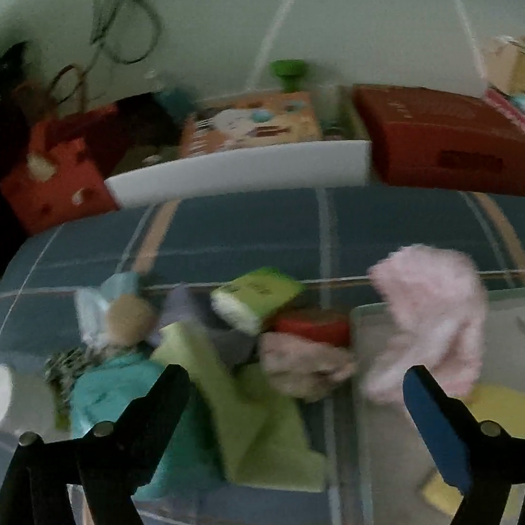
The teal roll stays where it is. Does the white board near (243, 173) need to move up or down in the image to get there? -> Down.
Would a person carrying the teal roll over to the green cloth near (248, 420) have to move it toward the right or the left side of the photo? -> Right.
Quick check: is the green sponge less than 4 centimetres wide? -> No.
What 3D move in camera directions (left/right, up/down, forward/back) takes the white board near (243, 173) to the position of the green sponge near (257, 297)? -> Right 4.3 centimetres, down 16.8 centimetres, back 16.1 centimetres.
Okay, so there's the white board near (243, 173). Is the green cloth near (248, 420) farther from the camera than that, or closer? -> Closer.
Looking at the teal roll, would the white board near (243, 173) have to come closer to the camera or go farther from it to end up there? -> Closer.
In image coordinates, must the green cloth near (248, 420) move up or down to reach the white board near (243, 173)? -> Up.
